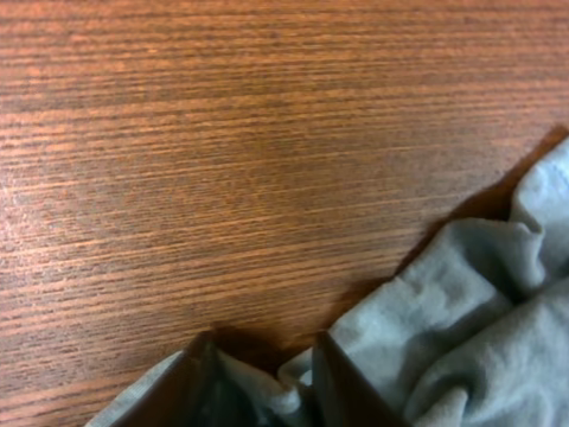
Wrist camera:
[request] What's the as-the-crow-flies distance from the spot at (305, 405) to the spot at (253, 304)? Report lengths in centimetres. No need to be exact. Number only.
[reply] 3
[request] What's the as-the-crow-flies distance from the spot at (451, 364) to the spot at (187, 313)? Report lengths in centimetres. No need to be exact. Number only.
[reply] 7
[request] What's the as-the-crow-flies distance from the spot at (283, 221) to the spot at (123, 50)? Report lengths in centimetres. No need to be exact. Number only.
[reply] 6
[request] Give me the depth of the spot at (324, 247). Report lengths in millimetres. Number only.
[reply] 107
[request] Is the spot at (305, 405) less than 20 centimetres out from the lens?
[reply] Yes.
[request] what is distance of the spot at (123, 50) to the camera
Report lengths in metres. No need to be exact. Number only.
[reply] 0.10
